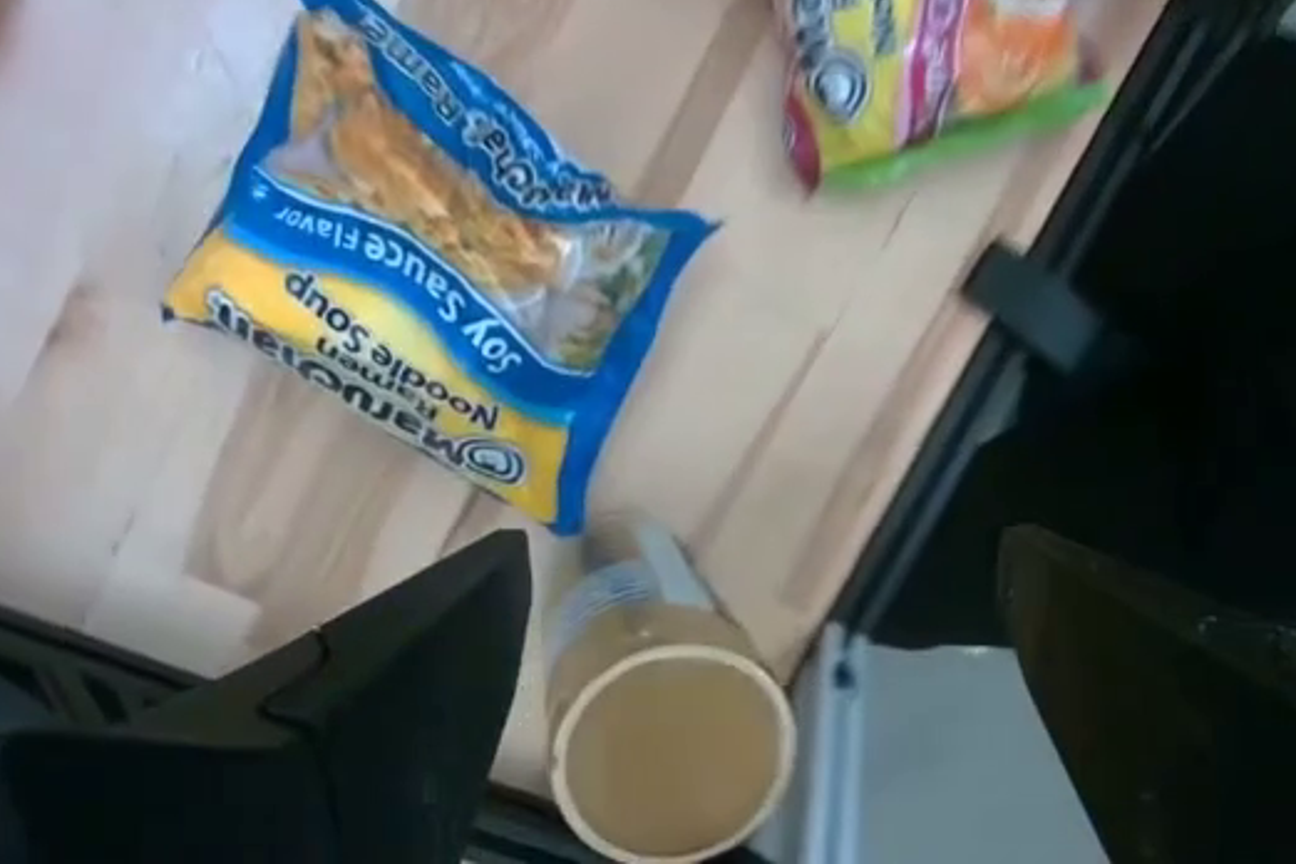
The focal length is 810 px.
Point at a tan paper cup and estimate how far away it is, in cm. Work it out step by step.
Position in the image: (661, 753)
Opposite edges: (547, 691), (780, 691)
Apparent span = 780 − 547 = 233 px
Actual span ≈ 5.8 cm
Distance from the camera = focal length × actual span ÷ apparent span = 810 × 5.8 ÷ 233 = 20.2 cm
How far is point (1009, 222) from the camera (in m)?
0.315
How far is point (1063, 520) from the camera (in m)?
0.340
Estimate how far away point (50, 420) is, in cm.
24.8
